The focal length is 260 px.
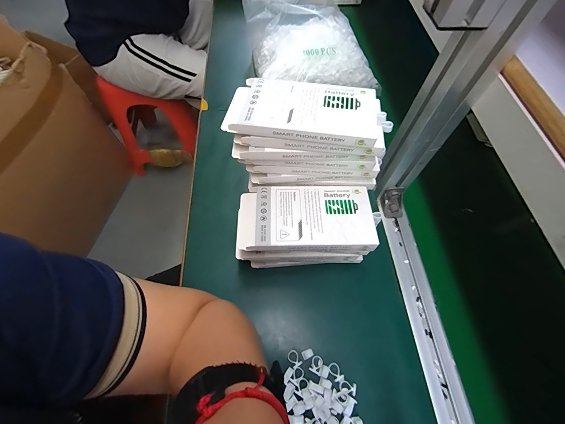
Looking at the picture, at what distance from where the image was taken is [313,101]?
0.268m

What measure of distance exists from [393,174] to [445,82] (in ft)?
0.454

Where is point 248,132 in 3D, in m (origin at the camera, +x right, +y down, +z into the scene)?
(-0.034, -0.079, 0.260)

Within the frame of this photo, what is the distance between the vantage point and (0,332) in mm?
141

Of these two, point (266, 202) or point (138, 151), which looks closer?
point (266, 202)

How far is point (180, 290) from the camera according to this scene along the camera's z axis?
26.4cm

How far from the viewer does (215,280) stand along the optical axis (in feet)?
1.134

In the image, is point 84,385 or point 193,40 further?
point 193,40

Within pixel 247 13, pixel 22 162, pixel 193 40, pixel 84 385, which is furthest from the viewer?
pixel 193 40

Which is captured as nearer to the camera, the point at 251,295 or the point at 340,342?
the point at 340,342

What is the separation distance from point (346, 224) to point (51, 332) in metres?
0.256

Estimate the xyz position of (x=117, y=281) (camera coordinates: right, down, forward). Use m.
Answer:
(-0.129, 0.054, 0.203)

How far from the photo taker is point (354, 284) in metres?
0.359

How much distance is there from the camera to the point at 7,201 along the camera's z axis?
67.8 centimetres

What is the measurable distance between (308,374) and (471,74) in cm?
35.0

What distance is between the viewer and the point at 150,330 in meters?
0.209

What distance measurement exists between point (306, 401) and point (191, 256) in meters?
0.226

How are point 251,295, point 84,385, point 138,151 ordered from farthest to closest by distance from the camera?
point 138,151
point 251,295
point 84,385

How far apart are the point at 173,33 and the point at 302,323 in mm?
1008

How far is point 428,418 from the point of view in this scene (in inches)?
11.55

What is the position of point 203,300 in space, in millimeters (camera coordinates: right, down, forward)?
(-80, 89, 263)

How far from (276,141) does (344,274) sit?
210 millimetres

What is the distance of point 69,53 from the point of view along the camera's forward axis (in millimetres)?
1155
